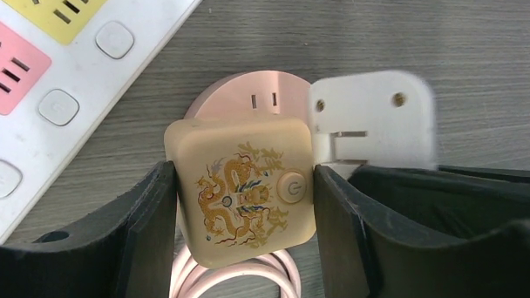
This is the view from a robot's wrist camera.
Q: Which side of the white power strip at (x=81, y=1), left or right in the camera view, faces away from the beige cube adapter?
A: left
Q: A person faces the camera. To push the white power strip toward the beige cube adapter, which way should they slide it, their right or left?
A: left
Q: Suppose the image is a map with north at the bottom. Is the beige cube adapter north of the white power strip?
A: yes
